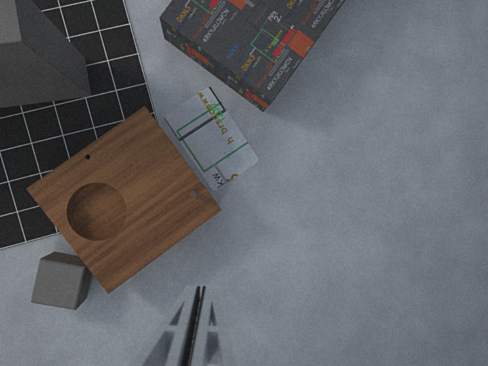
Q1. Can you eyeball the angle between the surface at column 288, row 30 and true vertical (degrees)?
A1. 90°

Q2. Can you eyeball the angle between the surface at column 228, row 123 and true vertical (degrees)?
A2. 90°

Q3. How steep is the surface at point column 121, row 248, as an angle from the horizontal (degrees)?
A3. 0°

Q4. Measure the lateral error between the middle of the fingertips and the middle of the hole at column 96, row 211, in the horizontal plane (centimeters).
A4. 8.4cm

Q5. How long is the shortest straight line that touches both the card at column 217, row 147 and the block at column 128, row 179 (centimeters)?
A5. 0.4cm

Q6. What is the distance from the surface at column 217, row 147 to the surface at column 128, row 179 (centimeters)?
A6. 9.3cm

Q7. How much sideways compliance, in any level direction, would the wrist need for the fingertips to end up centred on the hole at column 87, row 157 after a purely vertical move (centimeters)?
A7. 10.6cm

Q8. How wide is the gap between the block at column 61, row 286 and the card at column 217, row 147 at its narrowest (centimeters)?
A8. 12.5cm

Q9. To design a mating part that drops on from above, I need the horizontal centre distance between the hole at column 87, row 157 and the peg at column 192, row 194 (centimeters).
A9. 9.1cm

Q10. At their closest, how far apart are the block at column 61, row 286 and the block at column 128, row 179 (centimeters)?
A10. 0.4cm

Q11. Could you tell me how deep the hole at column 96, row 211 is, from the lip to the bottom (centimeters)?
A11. 1.6cm

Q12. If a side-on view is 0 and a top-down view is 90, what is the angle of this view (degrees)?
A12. 83°

